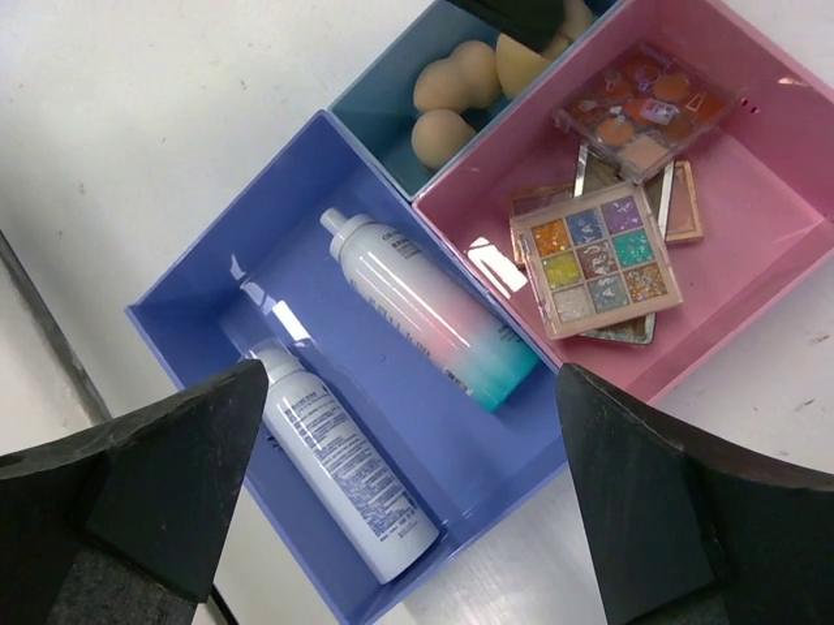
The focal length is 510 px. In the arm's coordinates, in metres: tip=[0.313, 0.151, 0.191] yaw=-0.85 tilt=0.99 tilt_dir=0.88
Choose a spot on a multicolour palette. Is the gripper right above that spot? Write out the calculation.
Multicolour palette: at (592, 248)
Where the gripper would land: (474, 367)
Gap right in the image ≈ 0.063 m
Gap up in the image ≈ 0.062 m
Image right, in the arm's axes = (cos(yaw), sin(yaw)) = (cos(-0.85), sin(-0.85)) = (0.660, -0.751)
Image up, in the arm's axes = (-sin(yaw), cos(yaw)) = (0.751, 0.660)
Move = gap right * image right + gap up * image up = 0.063 * (0.660, -0.751) + 0.062 * (0.751, 0.660) = (0.088, -0.006) m
New position = tip + move = (0.313, 0.151) + (0.088, -0.006) = (0.401, 0.145) m
Length of the move = sqrt(0.088^2 + (-0.006)^2) = 0.088 m
Lined up (within 0.02 m)? 0.088 >= 0.02, so no
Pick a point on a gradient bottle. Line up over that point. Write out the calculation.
Gradient bottle: at (459, 335)
Where the gripper would land: (474, 367)
Gap right in the image ≈ -0.008 m
Gap up in the image ≈ 0.016 m
Image right, in the arm's axes = (cos(yaw), sin(yaw)) = (cos(-0.85), sin(-0.85)) = (0.660, -0.751)
Image up, in the arm's axes = (-sin(yaw), cos(yaw)) = (0.751, 0.660)
Move = gap right * image right + gap up * image up = -0.008 * (0.660, -0.751) + 0.016 * (0.751, 0.660) = (0.007, 0.017) m
New position = tip + move = (0.313, 0.151) + (0.007, 0.017) = (0.320, 0.168) m
Length of the move = sqrt(0.007^2 + 0.017^2) = 0.018 m
Already lined up (within 0.02 m)? 0.018 < 0.02, so yes
